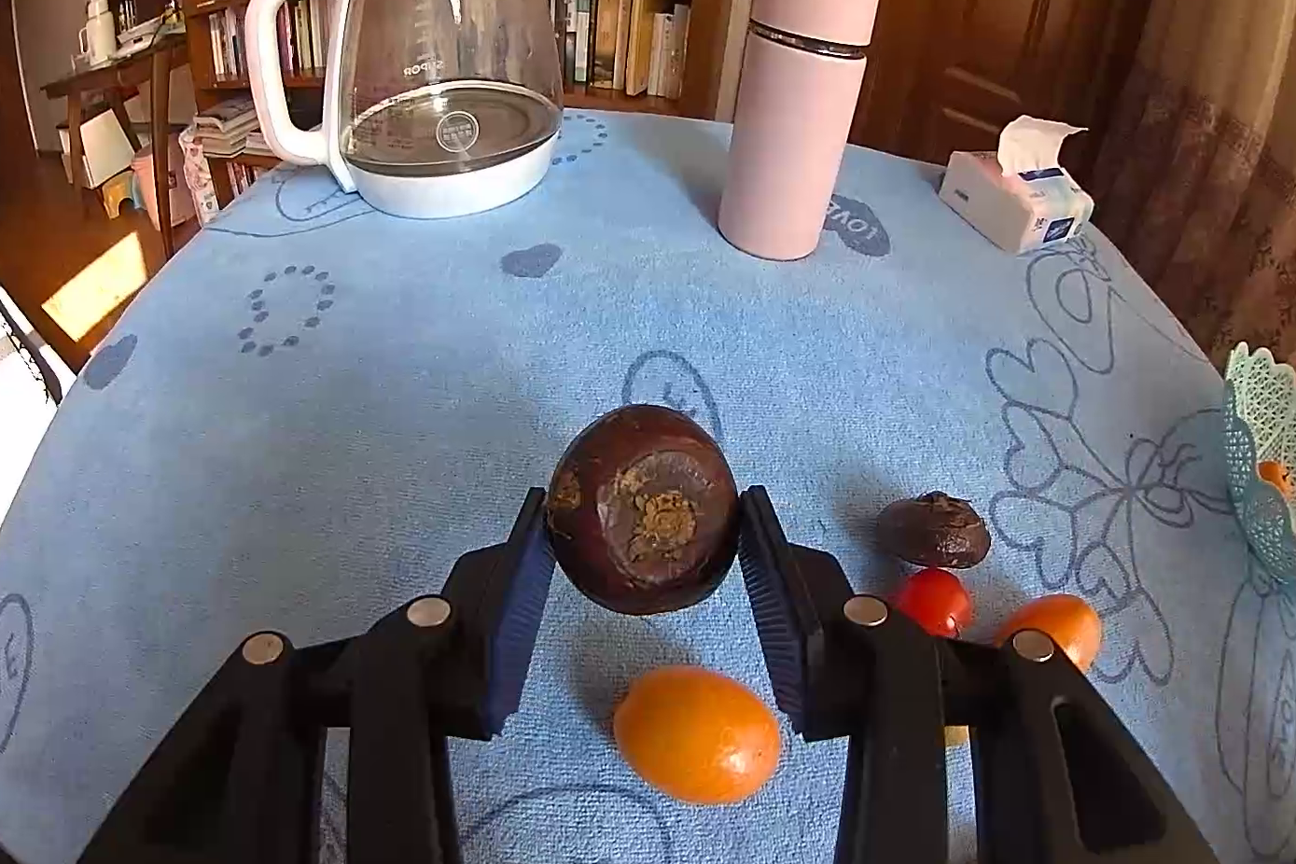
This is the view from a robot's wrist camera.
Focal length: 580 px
[request] Which vertical edge of the frame is not the closest one to the cloth at column 333, row 402, left or right?
Options: right | left
[reply] right
[request] If every pixel's x were replaced by width minus x, which side would the cloth at column 333, row 402 land on, left or right?
Options: left | right
[reply] right
